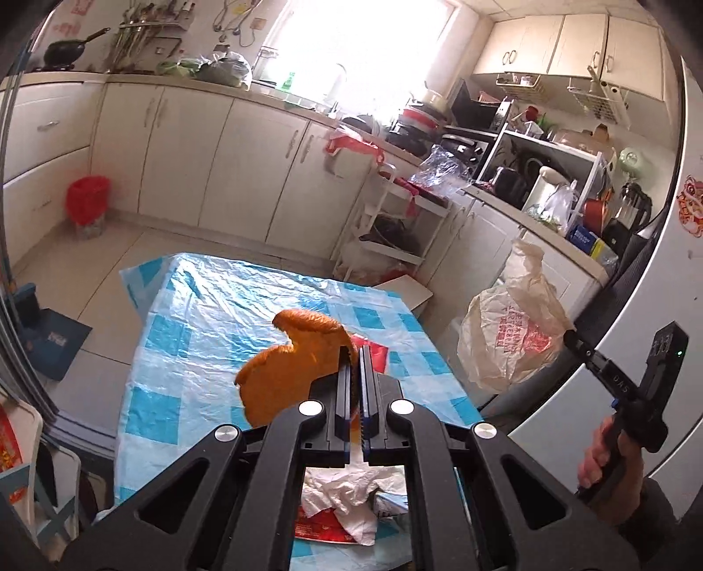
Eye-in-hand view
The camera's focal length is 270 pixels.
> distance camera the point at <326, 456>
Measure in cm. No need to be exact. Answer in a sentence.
The point at <326, 456> is at a depth of 6 cm.
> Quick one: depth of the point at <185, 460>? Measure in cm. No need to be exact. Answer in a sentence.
The point at <185, 460> is at a depth of 5 cm.
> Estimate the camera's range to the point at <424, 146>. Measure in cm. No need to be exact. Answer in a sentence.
The point at <424, 146> appears at a camera distance of 151 cm.
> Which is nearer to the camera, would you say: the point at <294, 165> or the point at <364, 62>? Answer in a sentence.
The nearer to the camera, of the point at <294, 165> and the point at <364, 62>, is the point at <294, 165>.
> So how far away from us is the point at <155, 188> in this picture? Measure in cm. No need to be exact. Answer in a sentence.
The point at <155, 188> is at a depth of 101 cm.
